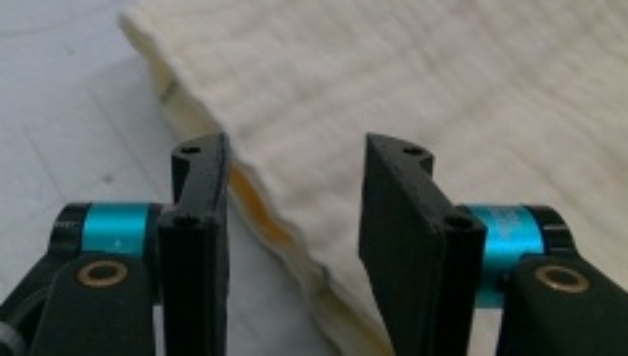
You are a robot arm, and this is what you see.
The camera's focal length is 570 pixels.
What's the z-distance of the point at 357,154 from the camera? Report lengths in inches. Looks like 5.8 inches.
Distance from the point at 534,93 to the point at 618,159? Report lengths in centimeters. Straight line: 2.7 centimeters.
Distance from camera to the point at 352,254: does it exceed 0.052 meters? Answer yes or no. yes
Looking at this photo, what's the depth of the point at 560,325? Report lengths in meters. Approximately 0.066 meters.
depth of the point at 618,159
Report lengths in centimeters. 15.7 centimeters or so.
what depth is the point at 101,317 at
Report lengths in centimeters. 6.0 centimeters.
